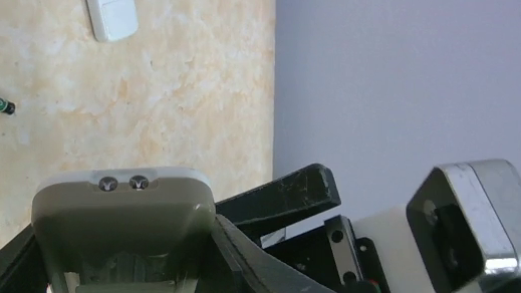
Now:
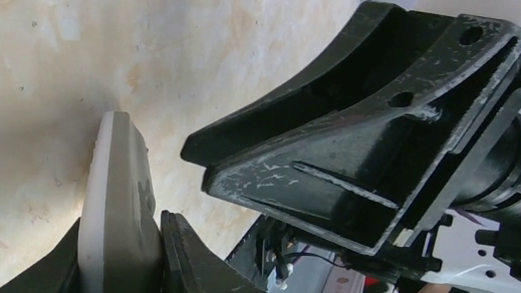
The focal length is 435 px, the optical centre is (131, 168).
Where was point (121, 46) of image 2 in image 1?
[55, 151]
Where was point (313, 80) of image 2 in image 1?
moved
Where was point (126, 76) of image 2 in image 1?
[58, 169]
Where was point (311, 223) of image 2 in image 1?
moved
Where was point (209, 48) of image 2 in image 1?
[121, 160]
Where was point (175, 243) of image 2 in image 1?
on the gripper
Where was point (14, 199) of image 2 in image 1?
out of view
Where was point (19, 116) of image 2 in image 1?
out of view
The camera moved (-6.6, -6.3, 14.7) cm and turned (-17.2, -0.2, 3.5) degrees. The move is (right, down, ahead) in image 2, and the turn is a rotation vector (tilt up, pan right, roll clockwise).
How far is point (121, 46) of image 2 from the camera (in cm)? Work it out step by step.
Same point in image 1: (55, 151)
Lens distortion: small
Without the rotation = (55, 151) rotated by (17.2, 0.2, -3.5) degrees = (47, 20)
Shift in x = 47 - 121 = -74 px
Pixels from centre = 47 - 131 = -84 px
Depth = (focal length * move right - pixels from centre * move ahead) / shift = (435 * (-6.6) - (-84) * 14.7) / (-74) = (-2871 - (-1234.8)) / (-74) = -1636.2 / (-74) = 22.1 cm
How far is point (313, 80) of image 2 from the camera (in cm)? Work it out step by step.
Same point in image 1: it moved, so can't triangulate
Depth by eye ≈ 20.1 cm
